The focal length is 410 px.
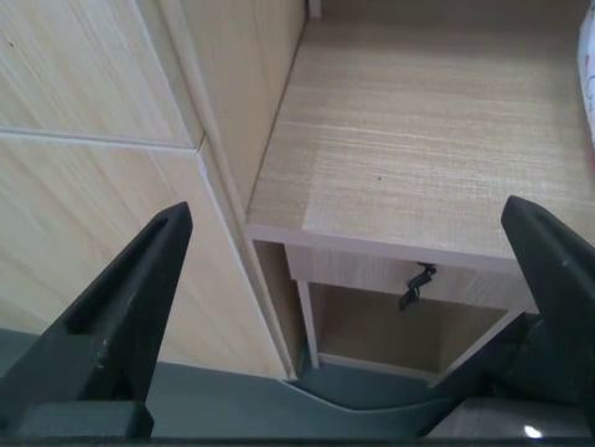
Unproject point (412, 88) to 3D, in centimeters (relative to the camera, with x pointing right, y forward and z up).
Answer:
(12.2, 43.2, 14.4)

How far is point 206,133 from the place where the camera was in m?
0.27

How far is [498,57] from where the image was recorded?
1.492 feet

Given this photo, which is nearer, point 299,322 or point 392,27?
point 392,27

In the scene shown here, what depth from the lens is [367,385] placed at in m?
0.89

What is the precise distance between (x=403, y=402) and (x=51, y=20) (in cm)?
90.0

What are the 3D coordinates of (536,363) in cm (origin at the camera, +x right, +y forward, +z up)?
(54.1, 89.6, -31.7)

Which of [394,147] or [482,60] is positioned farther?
[482,60]

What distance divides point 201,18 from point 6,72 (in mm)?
114

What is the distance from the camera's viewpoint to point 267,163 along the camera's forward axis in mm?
386

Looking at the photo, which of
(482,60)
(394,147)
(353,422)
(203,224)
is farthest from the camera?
(353,422)

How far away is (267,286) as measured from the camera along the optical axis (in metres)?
0.47

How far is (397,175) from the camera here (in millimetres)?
371

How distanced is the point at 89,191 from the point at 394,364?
0.68 m

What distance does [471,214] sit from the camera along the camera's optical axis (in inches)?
13.62

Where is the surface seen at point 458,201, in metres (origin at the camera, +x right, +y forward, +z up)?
(0.141, 0.353, 0.019)

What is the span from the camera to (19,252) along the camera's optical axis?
0.45 meters

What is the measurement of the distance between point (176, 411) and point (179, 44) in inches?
33.99

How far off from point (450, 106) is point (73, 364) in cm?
42.3

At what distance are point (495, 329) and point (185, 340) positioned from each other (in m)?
0.48

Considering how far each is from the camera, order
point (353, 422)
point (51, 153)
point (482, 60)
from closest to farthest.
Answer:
point (51, 153) < point (482, 60) < point (353, 422)

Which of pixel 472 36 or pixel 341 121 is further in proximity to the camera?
pixel 472 36

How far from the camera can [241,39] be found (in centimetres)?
29.4
